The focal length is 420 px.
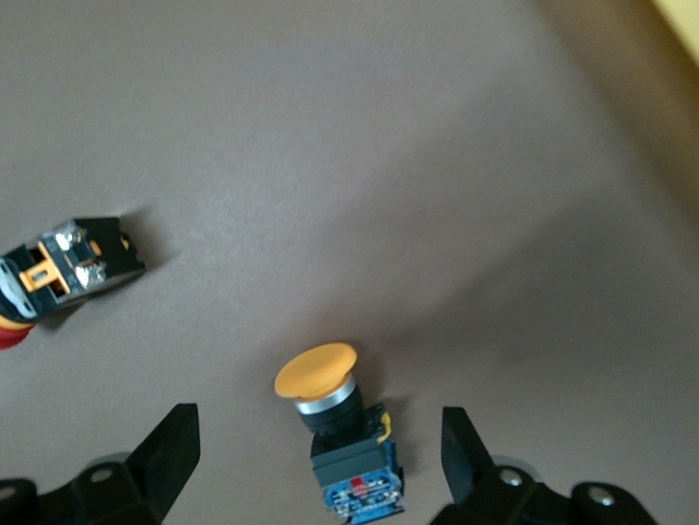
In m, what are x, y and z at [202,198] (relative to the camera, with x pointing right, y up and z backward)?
(-0.072, 0.032, -0.204)

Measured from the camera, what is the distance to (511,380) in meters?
0.205

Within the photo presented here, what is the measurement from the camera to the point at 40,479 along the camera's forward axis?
0.756ft

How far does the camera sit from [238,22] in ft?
0.631

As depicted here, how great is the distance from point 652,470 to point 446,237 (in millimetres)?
155

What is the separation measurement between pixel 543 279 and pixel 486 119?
0.078 m

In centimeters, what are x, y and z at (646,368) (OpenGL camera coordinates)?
(14.1, -5.0, -20.0)

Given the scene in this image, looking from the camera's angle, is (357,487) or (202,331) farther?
(202,331)

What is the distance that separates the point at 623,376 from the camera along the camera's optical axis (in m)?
0.202

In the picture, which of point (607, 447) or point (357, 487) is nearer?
point (357, 487)

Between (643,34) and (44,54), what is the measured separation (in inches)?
10.72

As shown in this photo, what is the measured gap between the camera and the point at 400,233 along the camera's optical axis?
0.655 ft

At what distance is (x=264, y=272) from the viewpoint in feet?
0.678

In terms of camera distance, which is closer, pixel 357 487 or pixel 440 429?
pixel 357 487

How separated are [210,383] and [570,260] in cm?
18.7

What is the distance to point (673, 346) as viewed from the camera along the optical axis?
198 mm

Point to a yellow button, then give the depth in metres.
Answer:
(329,410), 0.182 metres

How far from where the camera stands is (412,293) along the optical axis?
0.203 m
